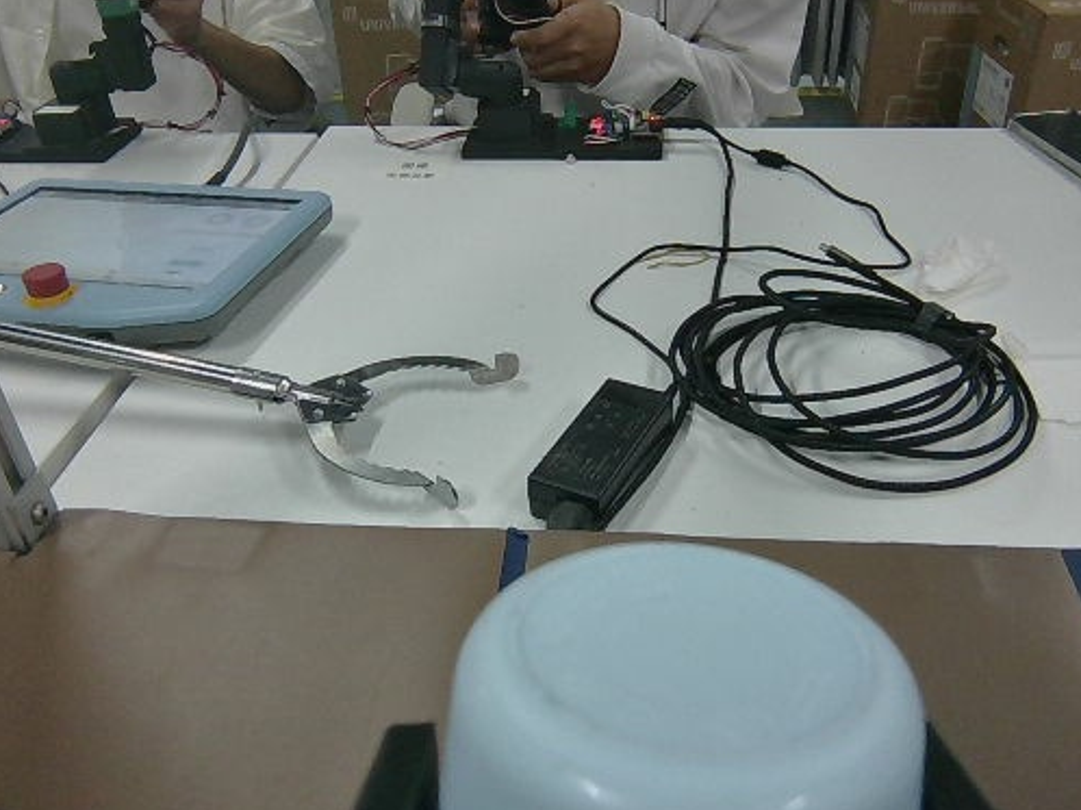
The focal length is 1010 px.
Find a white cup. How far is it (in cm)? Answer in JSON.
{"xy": [687, 730], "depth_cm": 11.9}
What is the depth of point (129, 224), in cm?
82.0
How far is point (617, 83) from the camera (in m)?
1.147
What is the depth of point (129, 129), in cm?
105.2
